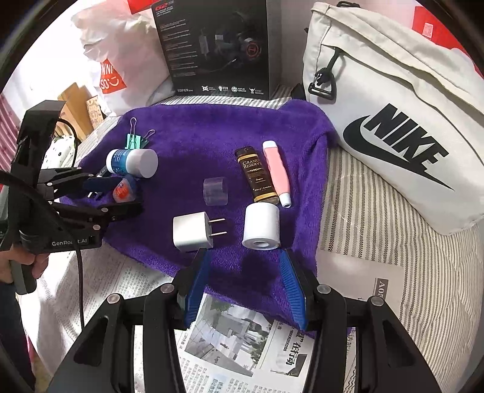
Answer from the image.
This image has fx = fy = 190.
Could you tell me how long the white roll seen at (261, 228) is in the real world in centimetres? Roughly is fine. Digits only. 4
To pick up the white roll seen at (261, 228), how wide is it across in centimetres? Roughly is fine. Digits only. 3
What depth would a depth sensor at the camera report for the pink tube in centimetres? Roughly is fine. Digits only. 20
